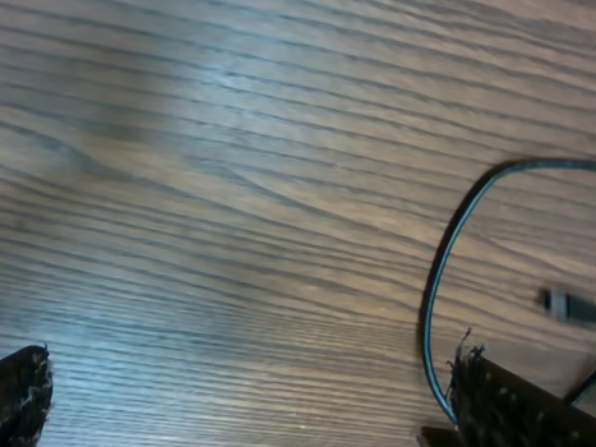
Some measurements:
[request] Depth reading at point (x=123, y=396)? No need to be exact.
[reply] Roughly 17 cm from the viewpoint.
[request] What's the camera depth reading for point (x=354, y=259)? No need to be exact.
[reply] Close to 20 cm.
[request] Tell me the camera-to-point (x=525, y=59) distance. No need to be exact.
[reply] Roughly 20 cm from the viewpoint.
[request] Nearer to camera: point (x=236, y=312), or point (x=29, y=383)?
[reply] It looks like point (x=29, y=383) is nearer.
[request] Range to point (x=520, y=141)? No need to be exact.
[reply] That's 21 cm.
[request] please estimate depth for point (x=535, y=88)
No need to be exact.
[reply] About 21 cm.
